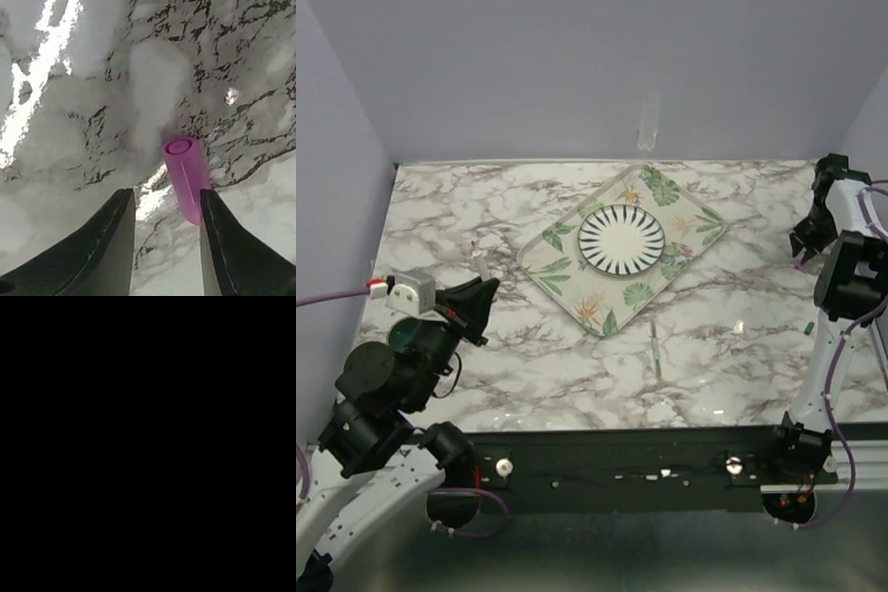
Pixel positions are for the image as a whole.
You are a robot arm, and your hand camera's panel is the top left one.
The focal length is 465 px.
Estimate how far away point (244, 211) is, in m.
0.17
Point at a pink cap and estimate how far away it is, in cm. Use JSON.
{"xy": [183, 171], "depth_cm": 15.2}
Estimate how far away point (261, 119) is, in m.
0.15
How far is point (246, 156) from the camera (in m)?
0.16
